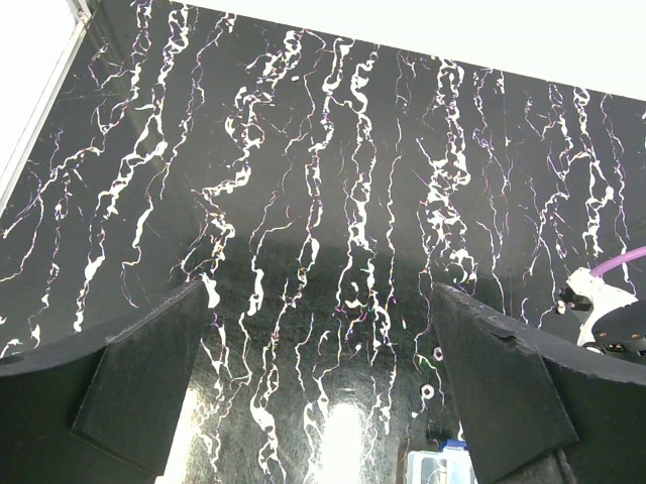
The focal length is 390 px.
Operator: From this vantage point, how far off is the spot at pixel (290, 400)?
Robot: about 15.8in
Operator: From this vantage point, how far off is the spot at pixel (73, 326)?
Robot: about 15.6in
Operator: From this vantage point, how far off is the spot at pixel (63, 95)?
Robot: about 19.1in
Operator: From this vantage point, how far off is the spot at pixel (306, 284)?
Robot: about 17.5in
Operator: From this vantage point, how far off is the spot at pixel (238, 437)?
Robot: about 15.1in
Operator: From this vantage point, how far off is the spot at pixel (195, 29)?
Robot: about 21.6in
